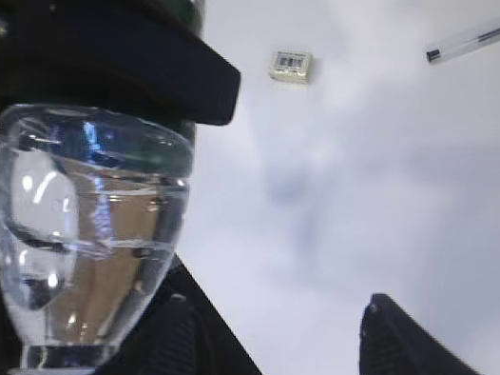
[request] sideways + vertical offset from gripper axis to the bottle
I need it in cm. Return JSON. Positive means left and up.
[reply] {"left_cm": 5.1, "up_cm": 1.5}
[request] Does the ray from the fingers go within 1 cm of the eraser? Return JSON.
[reply] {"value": false}
[request] What's the remaining forward stroke to the bottle in cm? Return JSON.
[reply] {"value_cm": 1.8}
